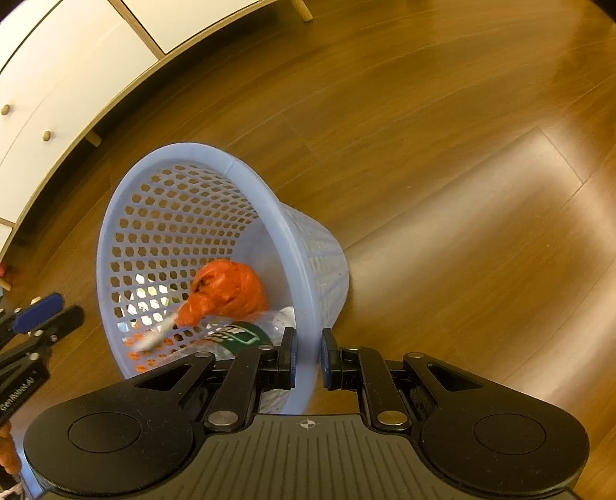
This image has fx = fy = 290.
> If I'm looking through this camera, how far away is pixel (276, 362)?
It's roughly 3.7 in from the lens.
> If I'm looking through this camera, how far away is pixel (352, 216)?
It's roughly 15.3 in from the lens.
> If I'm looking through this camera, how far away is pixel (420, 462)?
It's roughly 1.6 in from the lens.
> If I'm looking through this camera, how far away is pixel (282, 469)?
It's roughly 1.6 in from the lens.
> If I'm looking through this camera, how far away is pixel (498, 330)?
It's roughly 12.7 in from the lens.
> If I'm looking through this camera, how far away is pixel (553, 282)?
It's roughly 12.4 in from the lens.
